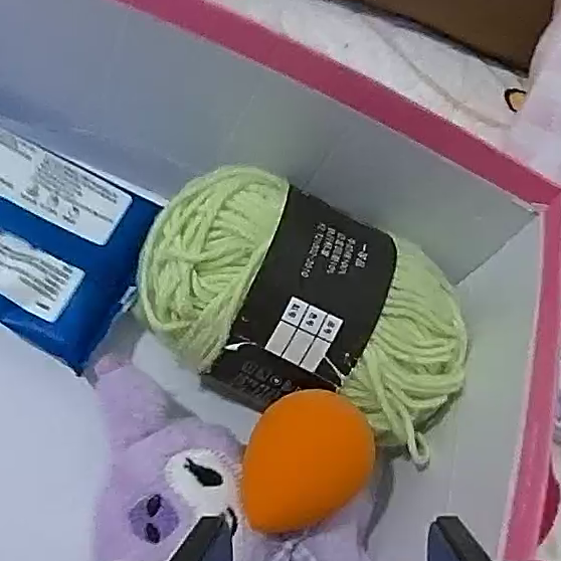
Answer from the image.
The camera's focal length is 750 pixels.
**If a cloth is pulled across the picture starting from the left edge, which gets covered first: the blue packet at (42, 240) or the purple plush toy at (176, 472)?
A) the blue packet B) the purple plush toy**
A

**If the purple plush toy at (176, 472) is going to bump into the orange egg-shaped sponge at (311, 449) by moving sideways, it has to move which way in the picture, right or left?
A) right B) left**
A

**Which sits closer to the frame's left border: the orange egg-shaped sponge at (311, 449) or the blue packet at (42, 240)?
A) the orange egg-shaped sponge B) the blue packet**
B

